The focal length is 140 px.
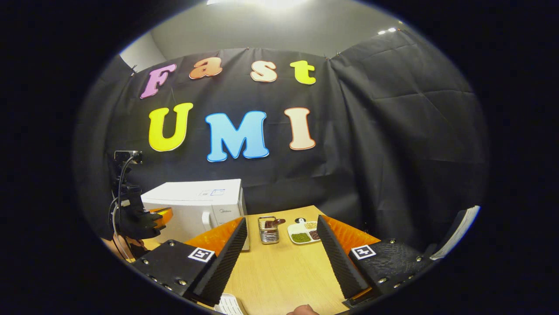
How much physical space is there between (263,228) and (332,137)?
2.392ft

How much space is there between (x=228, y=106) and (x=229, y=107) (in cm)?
1.2

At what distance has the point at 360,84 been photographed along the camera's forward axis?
2.365 ft

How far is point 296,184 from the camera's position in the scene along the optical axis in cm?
80.4

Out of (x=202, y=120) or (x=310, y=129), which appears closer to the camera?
(x=202, y=120)

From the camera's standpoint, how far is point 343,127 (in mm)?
855

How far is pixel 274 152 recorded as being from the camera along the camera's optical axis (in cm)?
78.3

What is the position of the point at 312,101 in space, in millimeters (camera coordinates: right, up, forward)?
(213, 456, 869)

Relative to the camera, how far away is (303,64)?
34.82 inches

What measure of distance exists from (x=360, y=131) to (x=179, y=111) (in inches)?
44.57

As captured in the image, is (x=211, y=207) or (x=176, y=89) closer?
(x=211, y=207)

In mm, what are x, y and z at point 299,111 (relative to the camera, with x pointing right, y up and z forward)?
(117, 349, 835)

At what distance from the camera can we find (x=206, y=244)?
0.255 ft

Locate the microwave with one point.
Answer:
(196, 203)

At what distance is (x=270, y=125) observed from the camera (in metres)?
0.784

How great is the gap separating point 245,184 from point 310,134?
516mm

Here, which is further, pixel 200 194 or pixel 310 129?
pixel 310 129

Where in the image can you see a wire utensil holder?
(269, 229)

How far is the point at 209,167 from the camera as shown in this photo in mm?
688

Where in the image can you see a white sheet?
(229,304)
